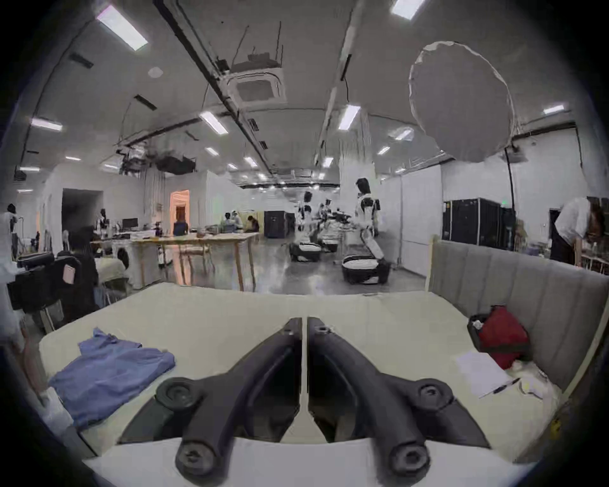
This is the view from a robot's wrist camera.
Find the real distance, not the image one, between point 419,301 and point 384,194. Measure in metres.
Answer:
3.19m
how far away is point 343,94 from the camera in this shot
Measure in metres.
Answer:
4.26m
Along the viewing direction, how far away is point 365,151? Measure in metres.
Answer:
5.41m
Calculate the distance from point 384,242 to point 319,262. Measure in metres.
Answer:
1.47m
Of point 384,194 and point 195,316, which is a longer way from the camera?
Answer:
Point 384,194
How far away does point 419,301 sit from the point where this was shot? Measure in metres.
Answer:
0.86m
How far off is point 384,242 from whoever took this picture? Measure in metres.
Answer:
3.64m
